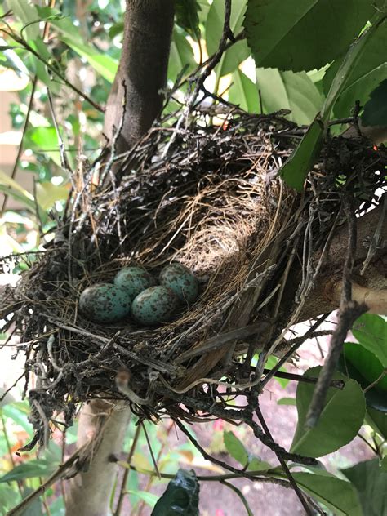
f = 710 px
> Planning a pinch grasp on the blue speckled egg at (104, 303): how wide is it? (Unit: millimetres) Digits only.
19
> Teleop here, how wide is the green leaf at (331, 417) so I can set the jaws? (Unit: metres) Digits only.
0.029
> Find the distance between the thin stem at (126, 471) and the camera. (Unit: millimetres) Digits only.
396
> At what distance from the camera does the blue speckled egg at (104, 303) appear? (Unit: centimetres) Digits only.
35.2
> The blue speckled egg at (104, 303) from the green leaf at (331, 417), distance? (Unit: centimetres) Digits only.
12.5
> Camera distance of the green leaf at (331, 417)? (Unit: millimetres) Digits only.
293
